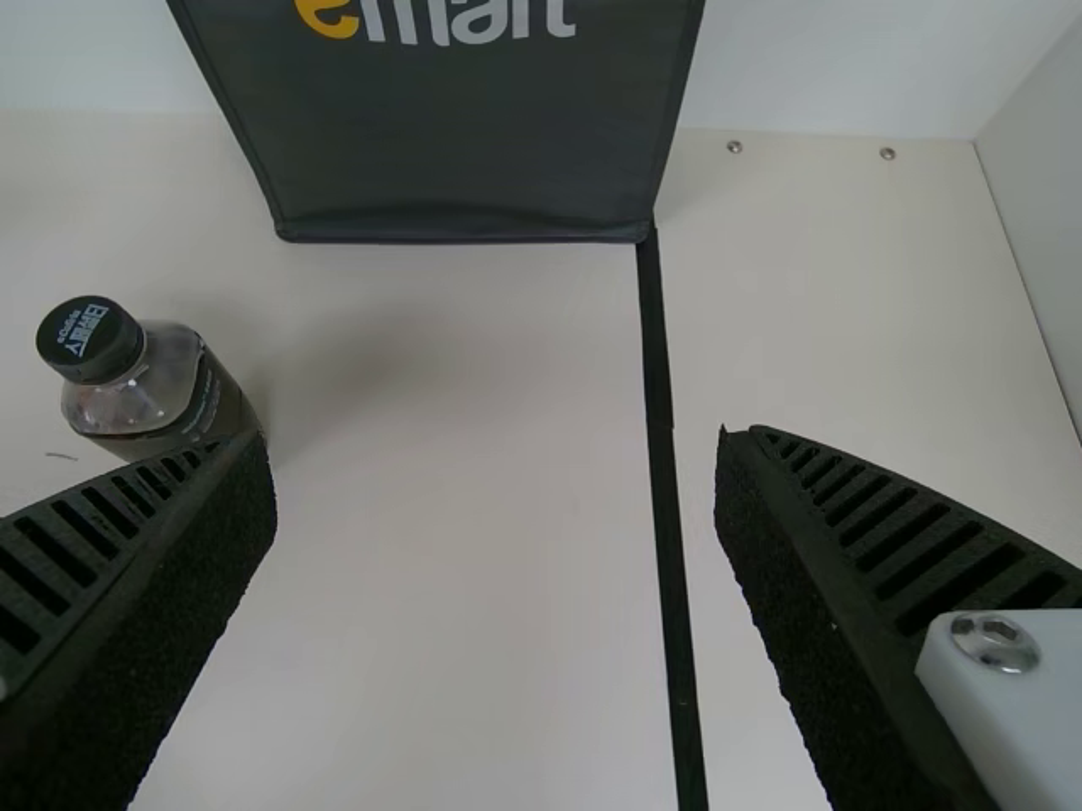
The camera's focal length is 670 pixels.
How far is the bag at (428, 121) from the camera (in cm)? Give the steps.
Physical span ≈ 28.9 cm
Endpoints: (229, 121), (675, 121)
Span in pixels = 675 - 229 = 446 px
Depth = focal length × physical span / span in pixels = 670 × 28.9 / 446 = 43.4 cm
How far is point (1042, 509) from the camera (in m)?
0.457
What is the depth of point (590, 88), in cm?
39.9
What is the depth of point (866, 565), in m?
0.081
